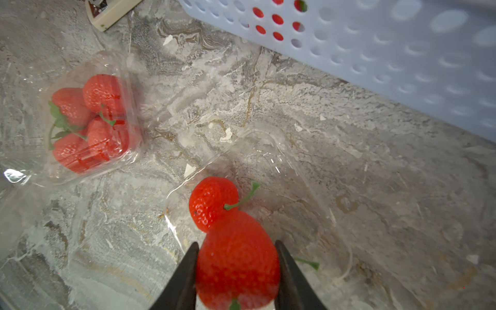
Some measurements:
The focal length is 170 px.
Measured left/right from the fingertips, the container near column 295, row 217 sits 4.5 cm right.
In the gripper's forward direction, the gap from the tips to the container near column 295, row 217 measures 4.0 cm.
The strawberry near column 238, row 272 is located 2.9 cm from the end effector's fingertips.
